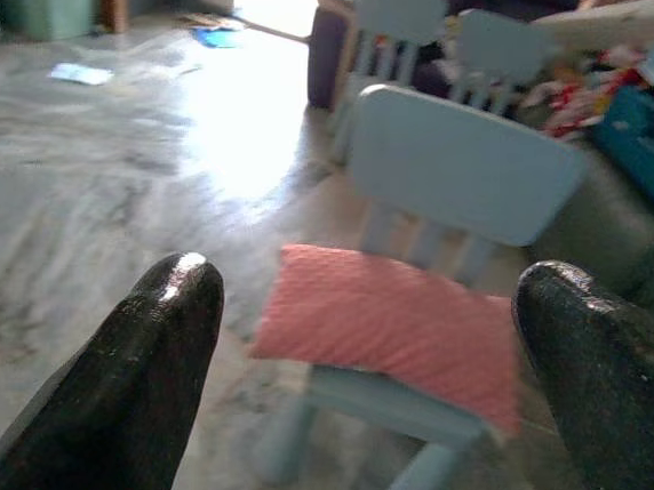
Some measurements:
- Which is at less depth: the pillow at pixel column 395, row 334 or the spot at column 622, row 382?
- The spot at column 622, row 382.
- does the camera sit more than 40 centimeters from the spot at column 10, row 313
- Yes.
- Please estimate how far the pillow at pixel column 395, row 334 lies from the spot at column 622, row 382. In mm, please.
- 629 millimeters.
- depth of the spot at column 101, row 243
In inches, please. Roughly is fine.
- 47 inches.
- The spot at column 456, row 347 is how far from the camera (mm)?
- 692 millimeters.
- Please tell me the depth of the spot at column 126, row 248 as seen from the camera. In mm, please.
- 1191 millimeters.
